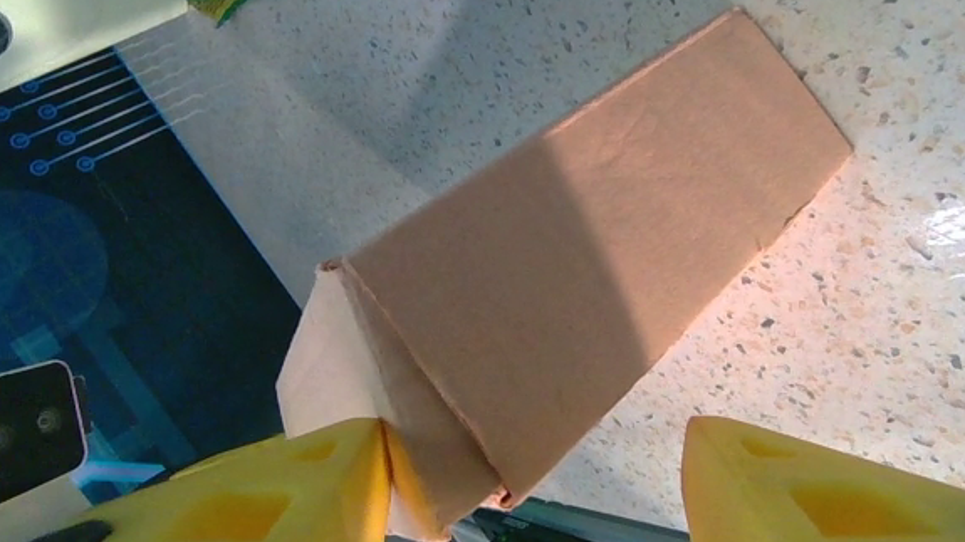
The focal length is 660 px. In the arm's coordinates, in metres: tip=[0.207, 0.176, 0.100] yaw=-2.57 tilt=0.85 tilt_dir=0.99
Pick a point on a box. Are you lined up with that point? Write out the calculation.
Box: pixel (497, 321)
Where the gripper would land if lowered vertically: (572, 417)
Gap right in the picture ~ -0.014 m
Gap up in the picture ~ 0.012 m
Picture right, in the arm's axes = (cos(yaw), sin(yaw)) = (cos(-2.57), sin(-2.57)) = (-0.841, -0.541)
Picture up, in the arm's axes = (-sin(yaw), cos(yaw)) = (0.541, -0.841)
Move = gap right * picture right + gap up * picture up = -0.014 * (-0.841, -0.541) + 0.012 * (0.541, -0.841) = (0.018, -0.003) m
Goal = tip + move = (0.207, 0.176) + (0.018, -0.003) = (0.225, 0.173) m
Distance to move = sqrt(0.018**2 + (-0.003)**2) = 0.018 m
Lined up (within 0.02 m)? 0.018 < 0.02, so yes
